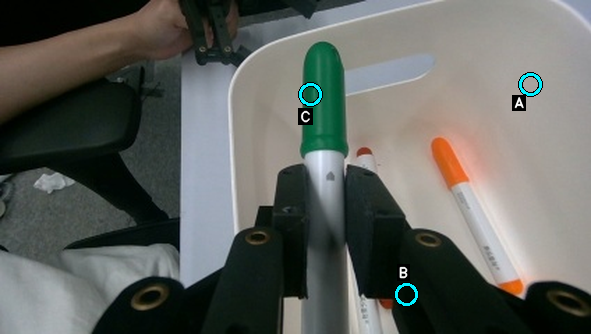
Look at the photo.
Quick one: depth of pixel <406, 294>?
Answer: 6.7 centimeters.
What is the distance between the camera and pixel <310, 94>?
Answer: 12.2 centimeters.
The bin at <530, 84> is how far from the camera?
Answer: 18.2 centimeters.
